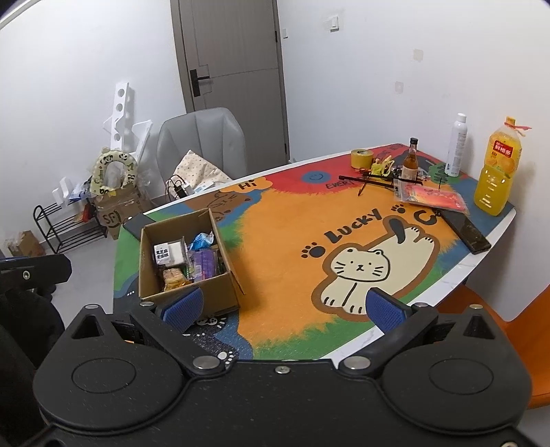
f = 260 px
what's the gap in depth from point x=198, y=130 to point x=90, y=249
Report lengths in centimeters. Spell it out.
fifty-three centimetres
Point x=210, y=76 or point x=329, y=64: which one is nearer the camera?
point x=329, y=64
Does point x=133, y=252 fall at a range of less than 100 centimetres from the camera? (yes/no)
yes
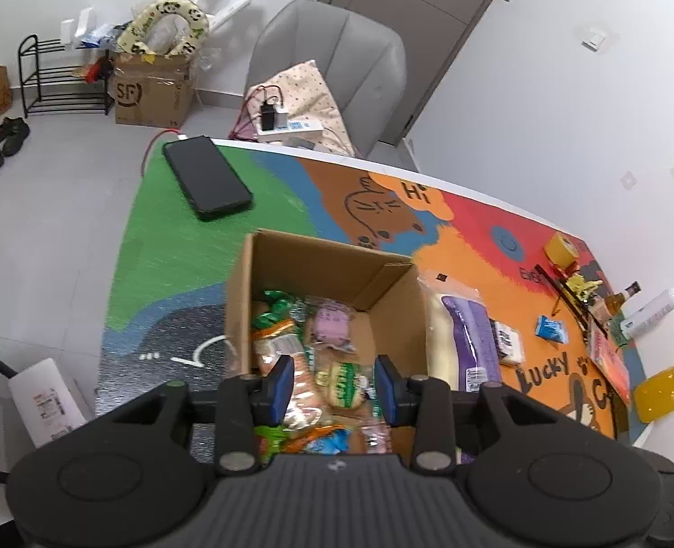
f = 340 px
what's the gap in depth from point x=464, y=347 to point x=473, y=205
Report lengths in centimeters. Spell it out.
forty-six centimetres
Point x=120, y=132 or point x=533, y=34: which one is nearer the camera?
point x=533, y=34
Does point x=173, y=444 fall at a range of less than 10 centimetres from the camera? (yes/no)
yes
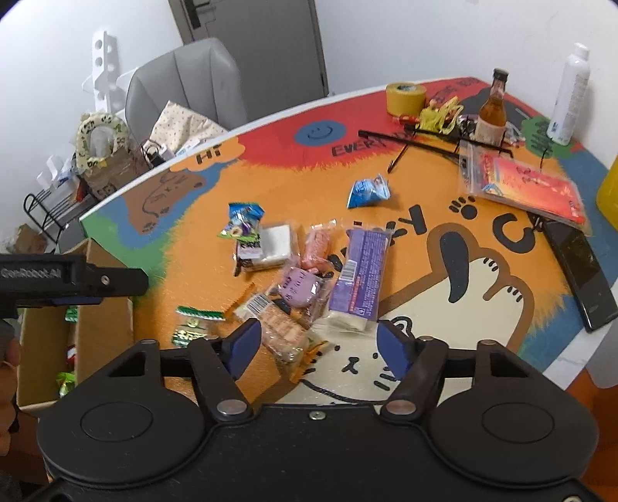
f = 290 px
Point x=290, y=426 or point x=425, y=273: which one is nearer the camera?
point x=290, y=426
Does point x=432, y=273 fall at a range of less than 19 centimetres from the camera? (yes/no)
no
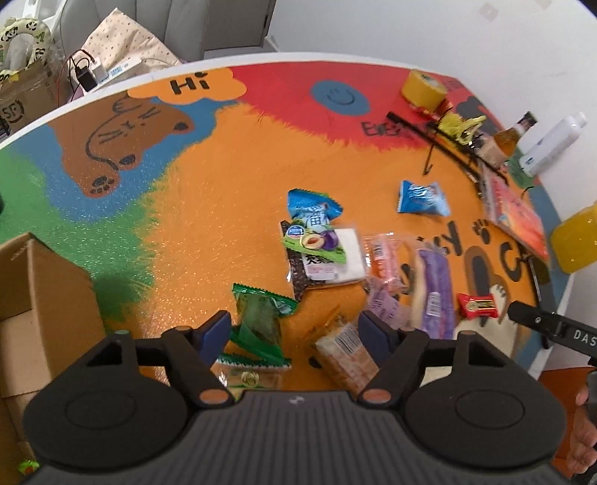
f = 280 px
Point x=322, y=144 or point x=288, y=342: which one is nearer the camera?
point x=288, y=342
Does point x=499, y=120 fall at a range of less than 100 centimetres from the camera? (yes/no)
yes
